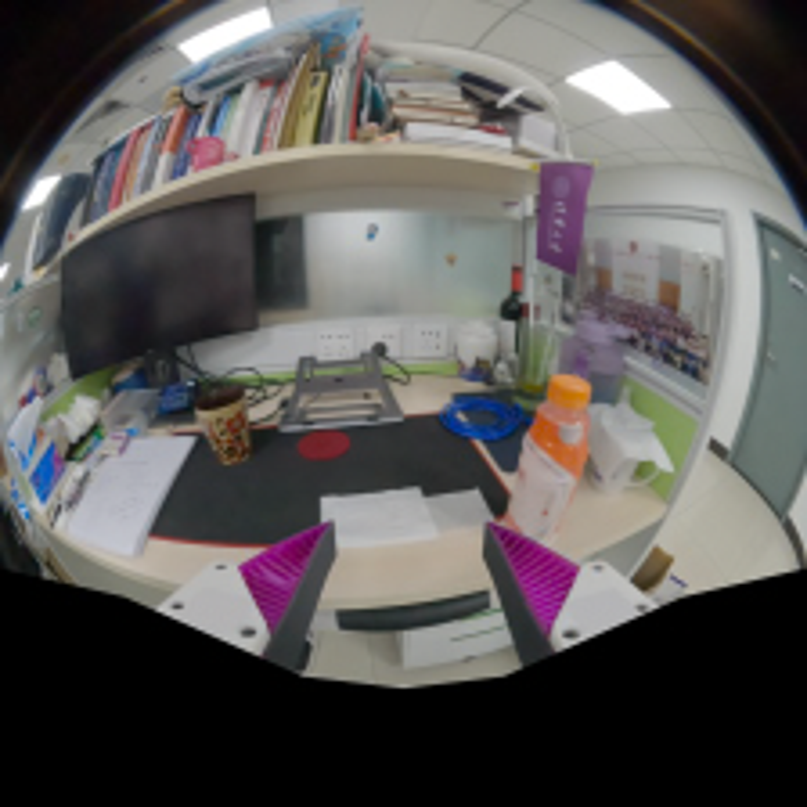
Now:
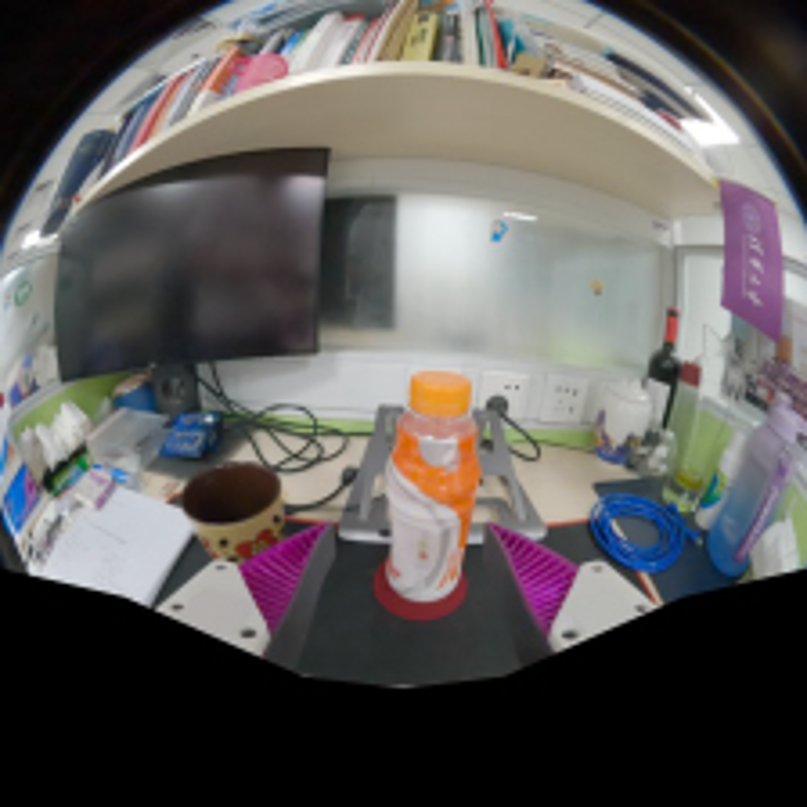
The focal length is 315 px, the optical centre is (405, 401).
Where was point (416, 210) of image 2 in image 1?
[317, 224]
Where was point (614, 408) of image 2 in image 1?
[464, 341]
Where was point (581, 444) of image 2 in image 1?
[450, 372]
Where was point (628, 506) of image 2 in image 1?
[476, 404]
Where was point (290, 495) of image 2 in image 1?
[249, 418]
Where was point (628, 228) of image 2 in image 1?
[480, 210]
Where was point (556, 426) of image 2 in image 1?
[428, 361]
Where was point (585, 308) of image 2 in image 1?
[442, 275]
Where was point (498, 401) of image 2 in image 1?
[379, 346]
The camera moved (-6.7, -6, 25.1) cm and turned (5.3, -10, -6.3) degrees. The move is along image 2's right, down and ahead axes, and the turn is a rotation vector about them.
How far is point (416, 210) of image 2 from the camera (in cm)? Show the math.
Match in image 1: (317, 224)
Lens distortion: too large to triangulate
Depth ≈ 42.5 cm
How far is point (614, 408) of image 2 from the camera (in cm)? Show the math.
Match in image 1: (464, 341)
Lens distortion: too large to triangulate
Depth ≈ 41.2 cm
